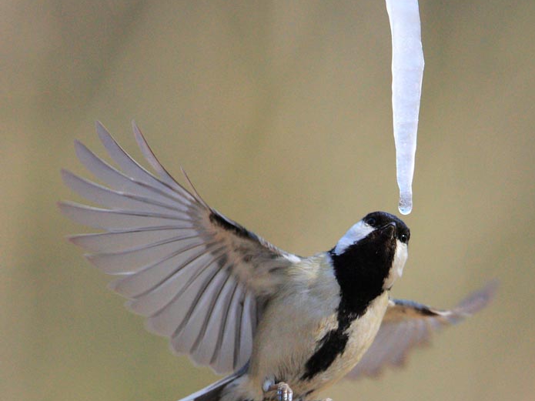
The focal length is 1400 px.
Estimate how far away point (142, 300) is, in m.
0.460
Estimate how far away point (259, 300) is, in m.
0.496
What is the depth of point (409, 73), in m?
0.367
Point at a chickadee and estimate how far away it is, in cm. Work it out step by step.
Position in the image: (239, 319)
Edge pixels: (63, 177), (334, 382)
Apparent size = sqrt((334 - 63)**2 + (382 - 177)**2) = 340 px
Real size ~ 11.6 cm
Depth = focal length * real size / apparent size = 1400 * 11.6 / 340 = 47.8 cm
